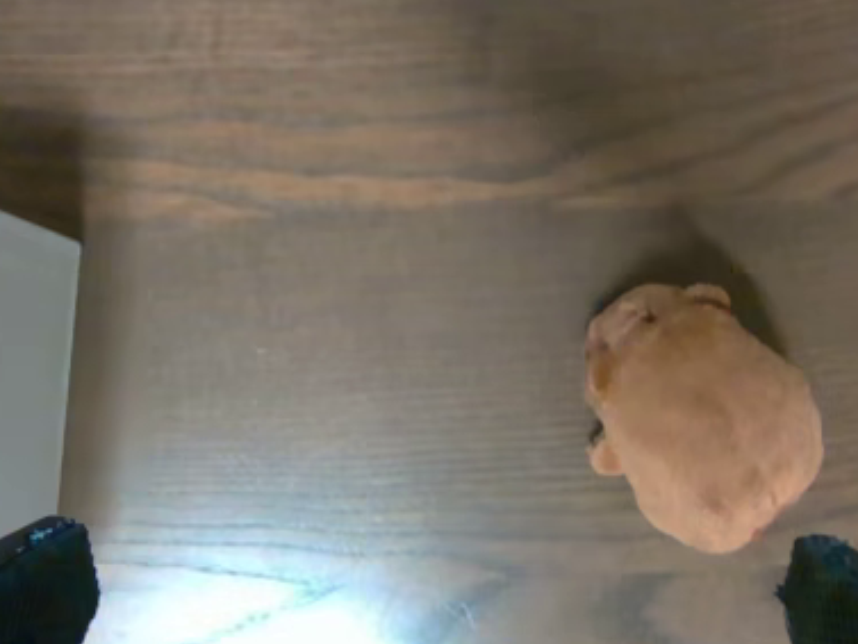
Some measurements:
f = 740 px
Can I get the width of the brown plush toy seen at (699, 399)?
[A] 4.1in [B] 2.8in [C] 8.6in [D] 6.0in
A
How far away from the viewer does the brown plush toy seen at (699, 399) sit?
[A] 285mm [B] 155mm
A
